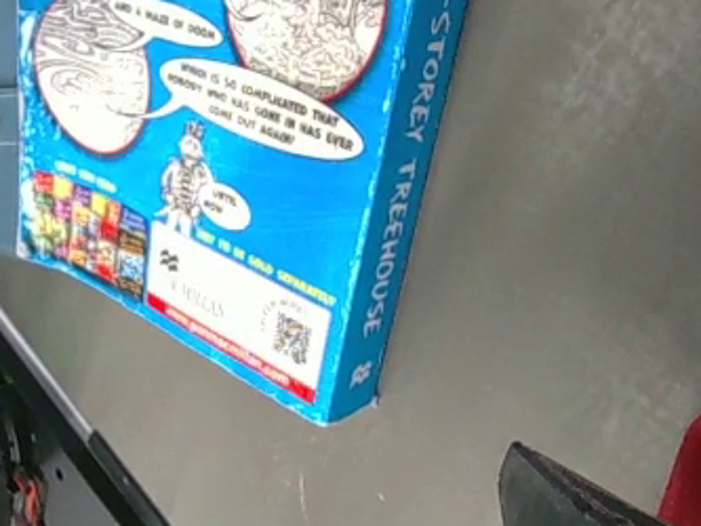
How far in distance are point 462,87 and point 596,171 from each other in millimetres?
36

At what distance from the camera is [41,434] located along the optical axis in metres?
0.345

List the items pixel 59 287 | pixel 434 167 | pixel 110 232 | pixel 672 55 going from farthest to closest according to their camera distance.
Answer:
pixel 59 287
pixel 110 232
pixel 434 167
pixel 672 55

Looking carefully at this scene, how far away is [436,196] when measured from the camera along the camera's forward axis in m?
0.203

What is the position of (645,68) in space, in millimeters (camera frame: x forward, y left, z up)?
(168, -56, 37)

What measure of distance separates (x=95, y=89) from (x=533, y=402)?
149 mm

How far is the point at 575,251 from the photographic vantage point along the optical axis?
184 mm

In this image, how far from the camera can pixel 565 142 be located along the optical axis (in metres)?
0.181

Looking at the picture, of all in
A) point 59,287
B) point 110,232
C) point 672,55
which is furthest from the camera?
point 59,287

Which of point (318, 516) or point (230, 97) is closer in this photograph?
point (230, 97)

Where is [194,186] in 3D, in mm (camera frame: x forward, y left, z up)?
(223, 42, 20)

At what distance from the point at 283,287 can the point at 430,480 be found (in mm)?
67

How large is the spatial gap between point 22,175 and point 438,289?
14.3 cm

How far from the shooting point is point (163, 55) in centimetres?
21.9

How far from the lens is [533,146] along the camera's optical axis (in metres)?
0.185

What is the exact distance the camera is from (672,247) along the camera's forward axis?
171mm

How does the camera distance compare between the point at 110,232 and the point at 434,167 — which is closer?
the point at 434,167

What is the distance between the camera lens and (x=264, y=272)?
0.215 metres

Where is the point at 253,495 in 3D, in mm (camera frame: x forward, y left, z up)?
(274, 33, -79)

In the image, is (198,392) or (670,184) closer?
(670,184)

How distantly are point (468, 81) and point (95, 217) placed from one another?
124 millimetres

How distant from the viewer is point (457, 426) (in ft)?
0.699

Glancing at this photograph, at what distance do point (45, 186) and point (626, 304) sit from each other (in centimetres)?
17.8
